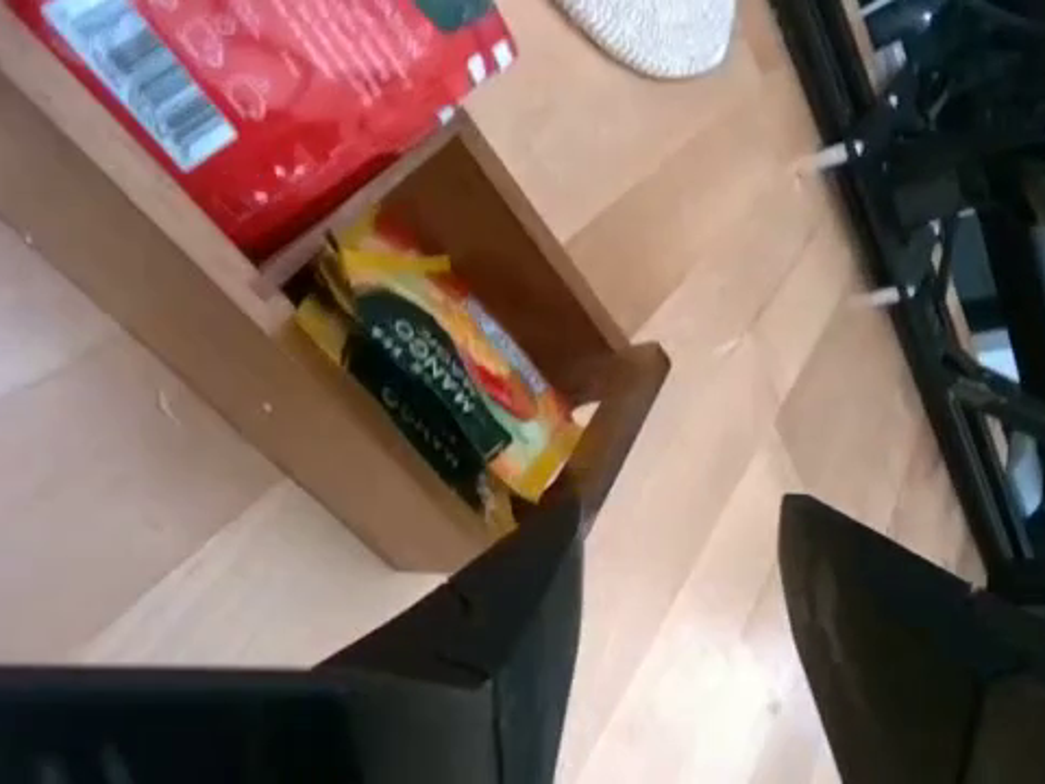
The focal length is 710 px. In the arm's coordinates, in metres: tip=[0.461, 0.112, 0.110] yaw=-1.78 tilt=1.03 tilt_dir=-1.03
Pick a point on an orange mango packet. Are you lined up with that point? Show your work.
Orange mango packet: at (449, 380)
Going straight down, the gripper lands at: (303, 549)
Gap right in the image ≈ -0.004 m
Gap up in the image ≈ 0.032 m
Image right, in the arm's axes = (cos(yaw), sin(yaw)) = (cos(-1.78), sin(-1.78)) = (-0.208, -0.978)
Image up, in the arm's axes = (-sin(yaw), cos(yaw)) = (0.978, -0.208)
Move = gap right * image right + gap up * image up = -0.004 * (-0.208, -0.978) + 0.032 * (0.978, -0.208) = (0.032, -0.003) m
New position = tip + move = (0.461, 0.112) + (0.032, -0.003) = (0.493, 0.109) m
Length of the move = sqrt(0.032^2 + (-0.003)^2) = 0.032 m
Lined up (within 0.02 m)? 0.032 >= 0.02, so no
